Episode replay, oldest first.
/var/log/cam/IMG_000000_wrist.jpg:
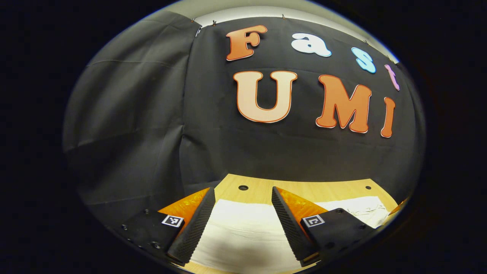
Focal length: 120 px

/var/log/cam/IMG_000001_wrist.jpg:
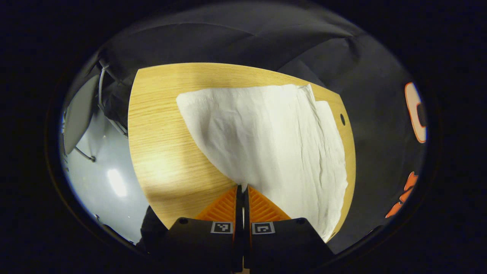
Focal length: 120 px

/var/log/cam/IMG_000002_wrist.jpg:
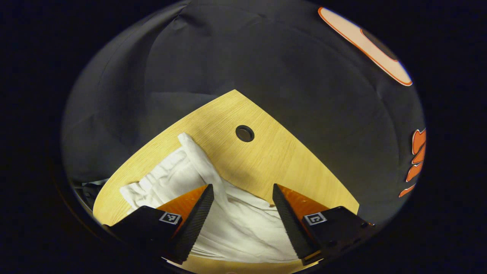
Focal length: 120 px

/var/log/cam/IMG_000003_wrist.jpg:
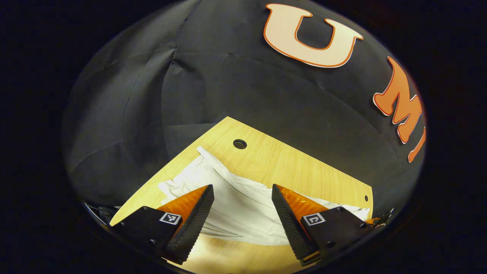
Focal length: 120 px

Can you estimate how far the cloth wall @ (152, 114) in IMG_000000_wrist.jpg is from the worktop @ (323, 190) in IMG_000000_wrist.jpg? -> 1.137 metres
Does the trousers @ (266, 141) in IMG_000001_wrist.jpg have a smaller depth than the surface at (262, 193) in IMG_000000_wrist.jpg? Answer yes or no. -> yes
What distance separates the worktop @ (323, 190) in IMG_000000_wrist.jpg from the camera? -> 0.581 metres
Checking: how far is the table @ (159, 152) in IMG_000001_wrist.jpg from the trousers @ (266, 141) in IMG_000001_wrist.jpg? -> 0.144 metres
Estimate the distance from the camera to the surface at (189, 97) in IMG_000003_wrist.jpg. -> 0.485 metres
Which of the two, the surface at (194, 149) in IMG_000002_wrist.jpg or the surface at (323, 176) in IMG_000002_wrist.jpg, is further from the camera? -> the surface at (323, 176) in IMG_000002_wrist.jpg
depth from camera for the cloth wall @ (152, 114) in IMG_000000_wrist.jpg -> 0.524 metres
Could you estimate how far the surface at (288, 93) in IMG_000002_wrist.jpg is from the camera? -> 0.309 metres
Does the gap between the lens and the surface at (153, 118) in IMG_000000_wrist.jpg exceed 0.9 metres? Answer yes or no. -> no
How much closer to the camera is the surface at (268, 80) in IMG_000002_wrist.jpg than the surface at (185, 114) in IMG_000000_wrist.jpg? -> 0.376 metres
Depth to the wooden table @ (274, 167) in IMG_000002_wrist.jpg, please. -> 0.330 metres
